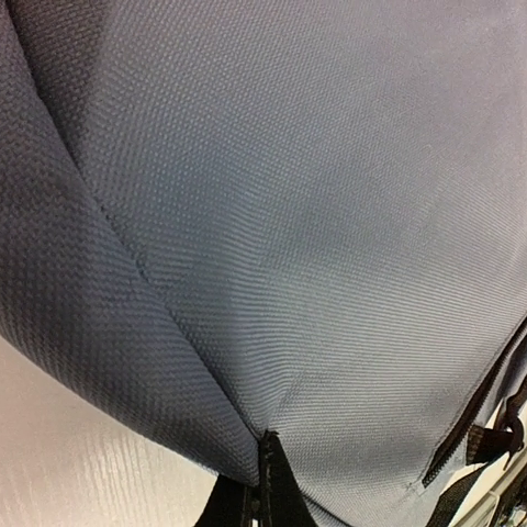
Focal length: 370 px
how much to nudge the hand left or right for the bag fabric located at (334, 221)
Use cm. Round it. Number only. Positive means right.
+2
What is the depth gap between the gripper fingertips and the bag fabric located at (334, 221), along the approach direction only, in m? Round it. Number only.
0.04
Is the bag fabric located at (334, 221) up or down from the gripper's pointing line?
up
